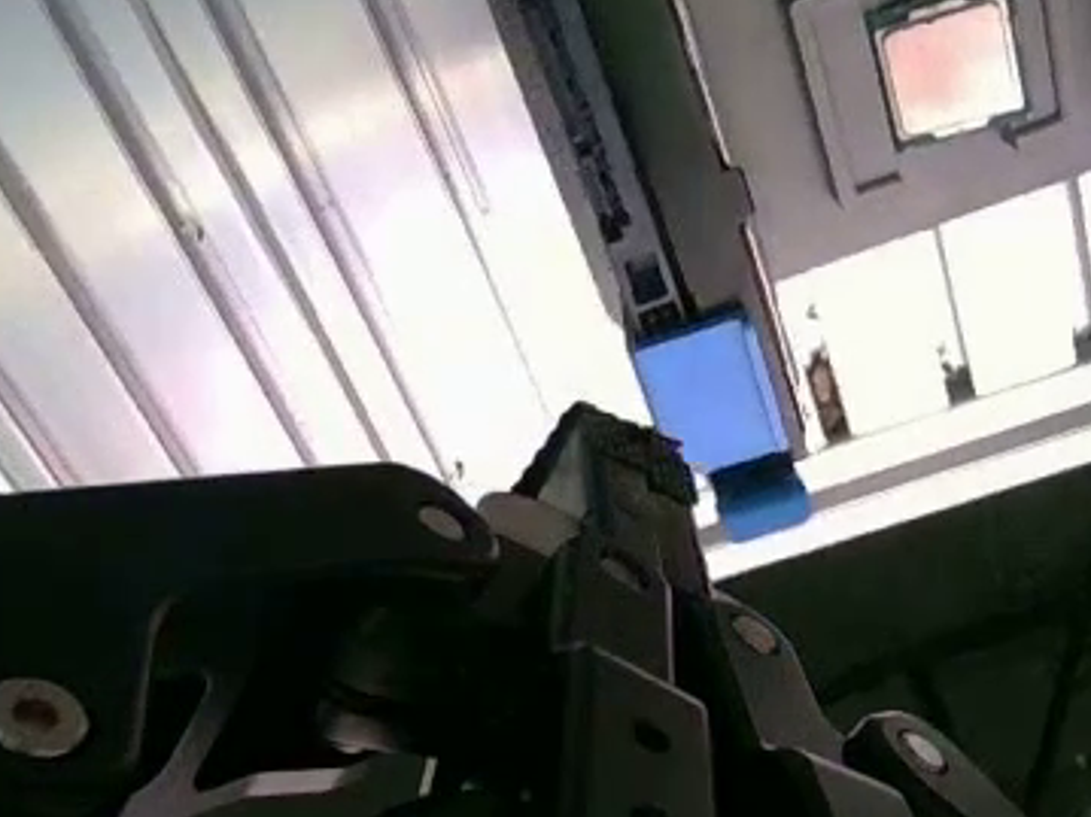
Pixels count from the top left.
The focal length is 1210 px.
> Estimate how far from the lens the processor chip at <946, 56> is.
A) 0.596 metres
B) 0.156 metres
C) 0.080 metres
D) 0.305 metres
D)
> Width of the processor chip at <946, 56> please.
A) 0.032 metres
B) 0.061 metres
A)
